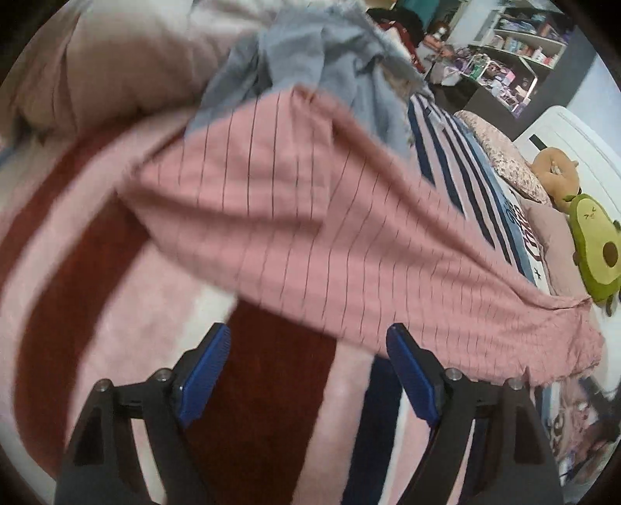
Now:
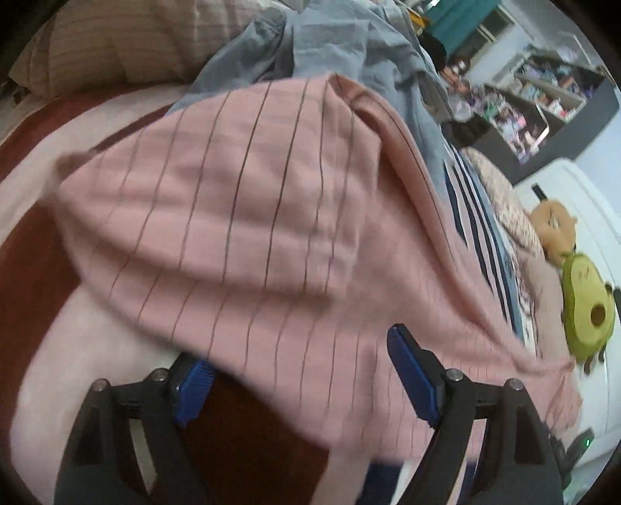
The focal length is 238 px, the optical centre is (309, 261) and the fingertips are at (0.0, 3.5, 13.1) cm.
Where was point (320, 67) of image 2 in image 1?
[291, 75]
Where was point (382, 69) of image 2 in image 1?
[343, 63]
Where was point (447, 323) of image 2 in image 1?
[422, 244]
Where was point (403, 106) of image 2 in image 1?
[368, 88]
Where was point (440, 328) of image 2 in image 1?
[416, 249]
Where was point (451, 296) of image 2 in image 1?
[422, 223]
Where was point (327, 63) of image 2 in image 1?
[295, 71]
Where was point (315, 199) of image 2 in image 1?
[295, 164]
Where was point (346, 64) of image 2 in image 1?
[310, 69]
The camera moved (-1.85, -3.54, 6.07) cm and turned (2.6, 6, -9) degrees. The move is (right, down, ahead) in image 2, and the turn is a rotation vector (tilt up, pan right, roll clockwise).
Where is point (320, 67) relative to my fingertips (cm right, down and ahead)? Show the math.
In image 1: (291, 75)
Lens distortion: significant, but it mostly cancels in the depth
With the camera's turn undone = (291, 75) rotated by (-2.6, -6, 9) degrees = (295, 88)
Parallax in x = 295 - 320 = -25 px
Pixels from centre = 295 - 309 = -14 px
Depth = (focal length · move right - pixels from centre · move ahead) / parallax = (238 · (-1.85) - (-14) · 6.07) / (-25) = (-440.3 - (-84.98)) / (-25) = -355.32 / (-25) = 14.2 cm
Right of the camera ≈ 0.9 cm
Down from the camera ≈ -15.4 cm
From the fingertips = (right, down, depth) - fingertips = (0.9, -15.4, 14.2) - (0.0, 3.5, 13.1) = (0.9, -18.9, 1.1) cm
If I closed now, would that point be between the fingertips? no
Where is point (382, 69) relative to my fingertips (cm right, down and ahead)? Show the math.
In image 1: (343, 63)
Lens distortion: significant, but it mostly cancels in the depth
With the camera's turn undone = (343, 63) rotated by (-2.6, -6, 9) degrees = (345, 89)
Parallax in x = 345 - 382 = -37 px
Pixels from centre = 345 - 309 = 36 px
Depth = (focal length · move right - pixels from centre · move ahead) / parallax = (238 · (-1.85) - 36 · 6.07) / (-37) = (-440.3 - 218.52) / (-37) = -658.82 / (-37) = 17.8 cm
Right of the camera ≈ 7.6 cm
Down from the camera ≈ -19.9 cm
From the fingertips = (right, down, depth) - fingertips = (7.6, -19.9, 17.8) - (0.0, 3.5, 13.1) = (7.6, -23.4, 4.7) cm
If I closed now, would that point be between the fingertips? no
